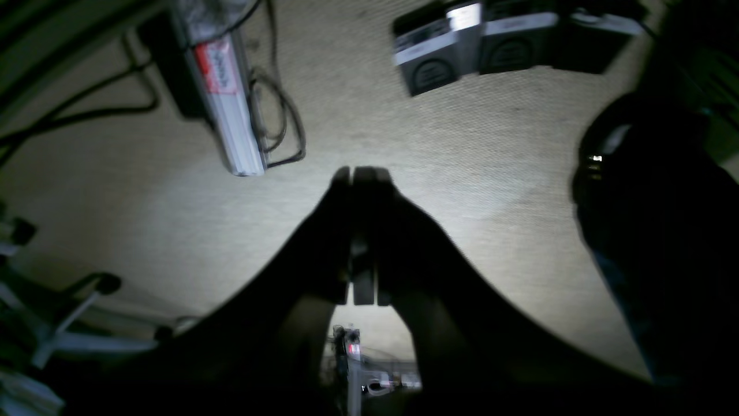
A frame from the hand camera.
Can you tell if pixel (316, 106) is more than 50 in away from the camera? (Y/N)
N.

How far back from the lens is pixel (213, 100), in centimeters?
Roughly 56.4 cm.

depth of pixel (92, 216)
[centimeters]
Roughly 89.8 cm.

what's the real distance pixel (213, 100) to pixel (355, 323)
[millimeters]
Roughly 1010 mm.

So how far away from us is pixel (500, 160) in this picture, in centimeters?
Roughly 70.7 cm.

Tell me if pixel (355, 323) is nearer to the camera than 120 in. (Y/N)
Y.

